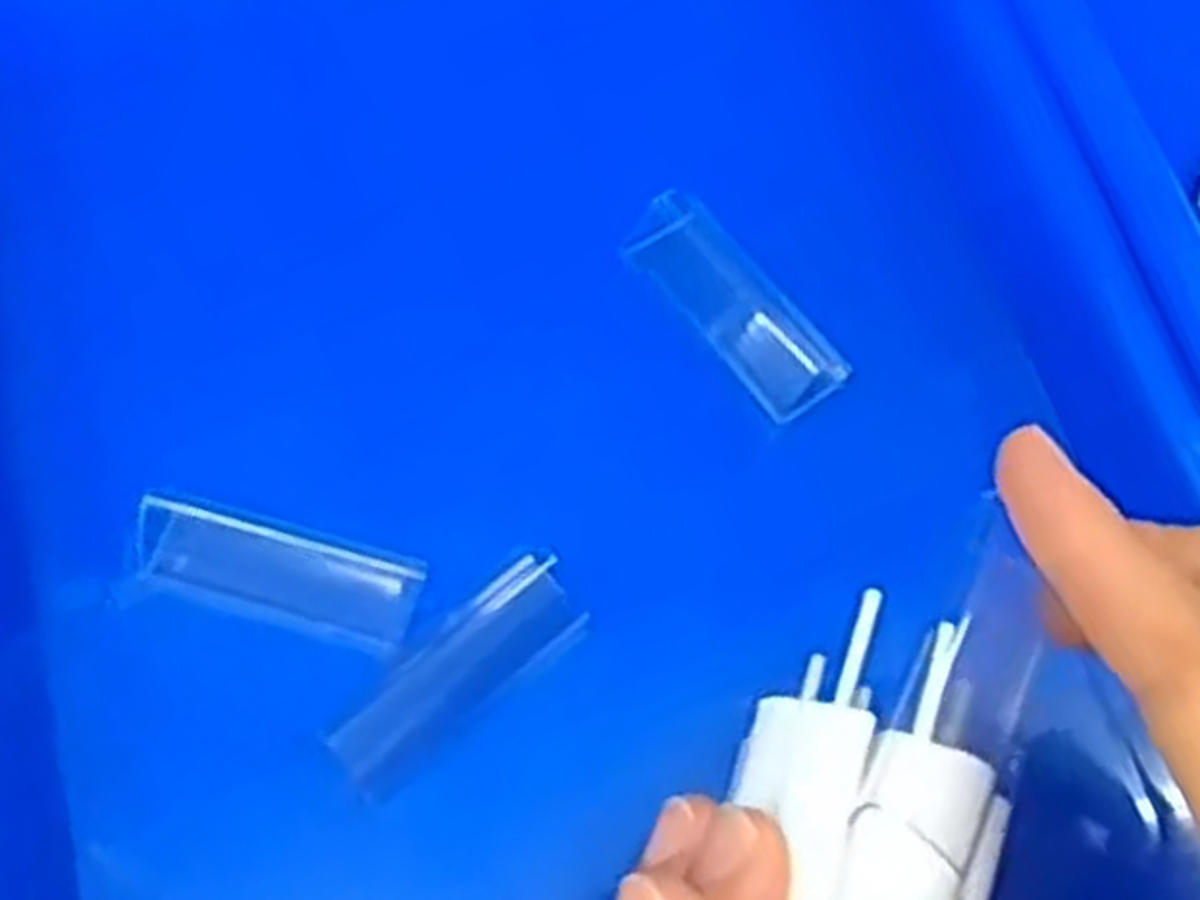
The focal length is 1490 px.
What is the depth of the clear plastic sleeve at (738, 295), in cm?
33.0
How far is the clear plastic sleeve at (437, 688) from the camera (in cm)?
29.3
